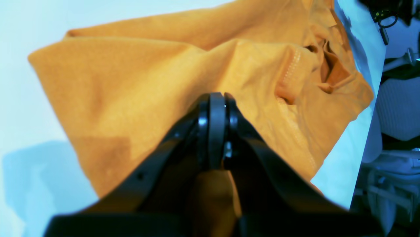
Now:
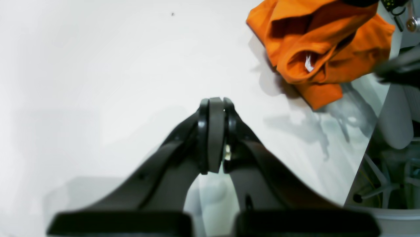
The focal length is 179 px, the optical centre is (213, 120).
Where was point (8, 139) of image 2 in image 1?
out of view
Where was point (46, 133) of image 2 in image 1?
out of view
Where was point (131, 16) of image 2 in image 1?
out of view
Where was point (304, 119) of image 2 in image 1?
hidden
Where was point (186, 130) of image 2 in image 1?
on the gripper
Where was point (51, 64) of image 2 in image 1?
out of view
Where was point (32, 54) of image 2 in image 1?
out of view
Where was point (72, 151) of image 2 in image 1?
out of view
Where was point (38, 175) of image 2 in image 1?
out of view
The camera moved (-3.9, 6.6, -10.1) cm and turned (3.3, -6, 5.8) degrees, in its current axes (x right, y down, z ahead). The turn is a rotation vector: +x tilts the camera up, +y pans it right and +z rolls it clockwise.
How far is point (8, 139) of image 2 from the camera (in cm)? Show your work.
Same point in image 1: out of view, so can't triangulate
Estimated depth ≈ 10.0 cm
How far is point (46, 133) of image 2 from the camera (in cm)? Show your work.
Same point in image 1: out of view, so can't triangulate
Estimated depth ≈ 10.8 cm
